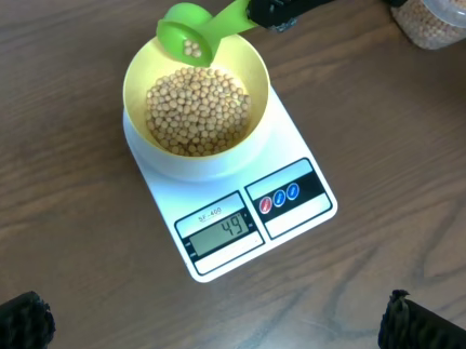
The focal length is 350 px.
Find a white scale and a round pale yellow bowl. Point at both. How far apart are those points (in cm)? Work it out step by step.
White scale: pixel (234, 215), depth ~ 32.4 cm
Round pale yellow bowl: pixel (239, 59), depth ~ 30.9 cm
Difference in the image plane ~ 13.8 cm
Depth difference = 32.4 - 30.9 = 1.5 cm
Total distance = sqrt(difference in the image plane**2 + depth difference**2) = sqrt(13.8**2 + 1.5**2) = 13.9 cm
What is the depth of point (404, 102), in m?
0.37
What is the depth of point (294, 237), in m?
0.34
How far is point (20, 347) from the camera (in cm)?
8.2
